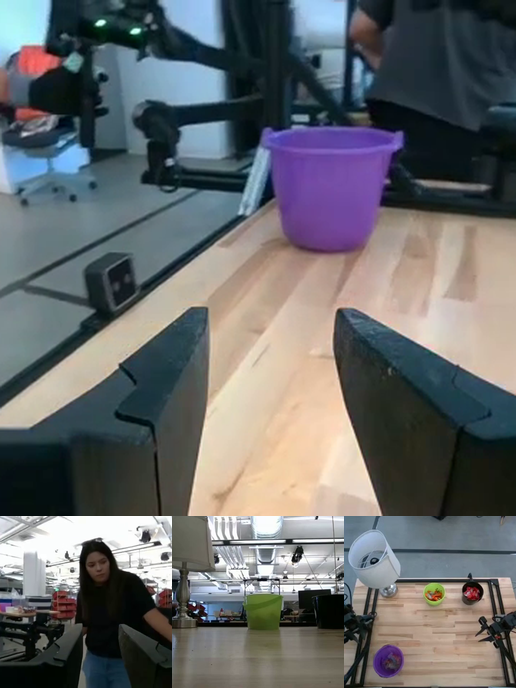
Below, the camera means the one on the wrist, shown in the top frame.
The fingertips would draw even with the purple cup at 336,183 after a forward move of 419 millimeters.
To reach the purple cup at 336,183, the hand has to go right.
